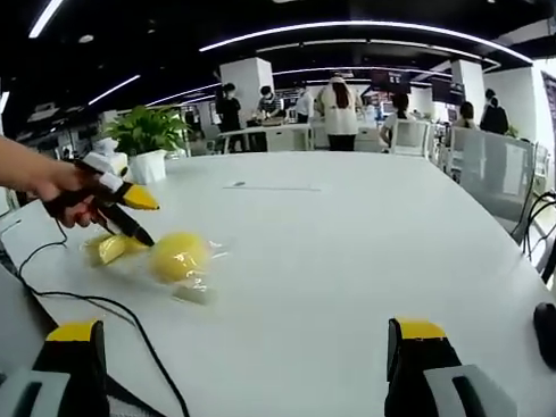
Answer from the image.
Would you say the white table at x=335, y=244 is behind the potted plant at x=147, y=131, depth-wise, from the camera's view? Answer yes or no.
=> No.
Would you say the round block at x=179, y=258 is behind the spot at pixel x=209, y=115, depth-wise, from the camera's view? Answer yes or no.
=> No.
Would you say the spot at pixel x=131, y=144 is behind the spot at pixel x=425, y=256, depth-wise, from the camera's view? Answer yes or no.
=> Yes.
Would you say the spot at pixel x=80, y=327 is behind the spot at pixel x=64, y=266, depth-wise, from the camera's view? Answer yes or no.
=> No.
